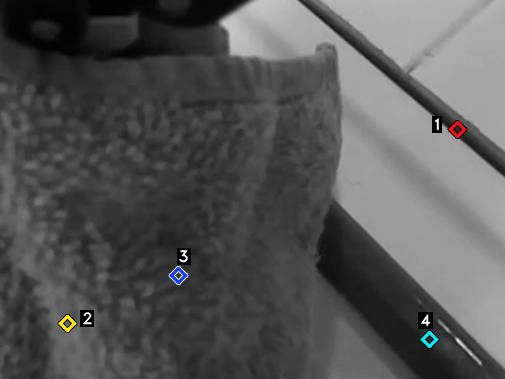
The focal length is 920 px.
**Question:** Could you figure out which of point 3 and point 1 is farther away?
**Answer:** Point 1.

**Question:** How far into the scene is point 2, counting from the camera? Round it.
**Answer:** 14cm.

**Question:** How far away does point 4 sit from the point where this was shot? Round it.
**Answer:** 28cm.

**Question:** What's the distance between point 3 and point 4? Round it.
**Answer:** 15cm.

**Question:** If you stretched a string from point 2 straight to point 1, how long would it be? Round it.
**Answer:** 19cm.

